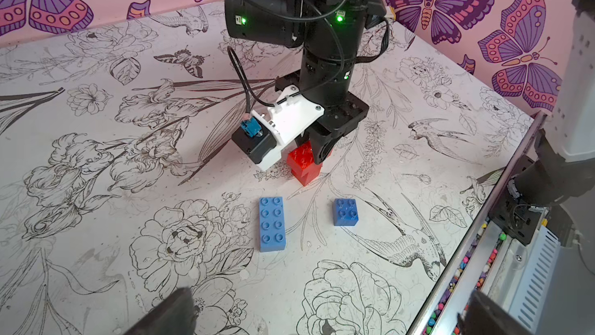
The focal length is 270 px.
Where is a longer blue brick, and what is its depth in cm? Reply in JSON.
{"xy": [271, 223], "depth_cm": 35.6}
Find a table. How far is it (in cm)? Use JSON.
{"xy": [79, 207], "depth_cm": 33.2}
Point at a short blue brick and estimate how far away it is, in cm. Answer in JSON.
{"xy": [345, 211], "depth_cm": 38.6}
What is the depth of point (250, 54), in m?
0.568
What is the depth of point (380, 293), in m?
0.355
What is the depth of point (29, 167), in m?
0.344
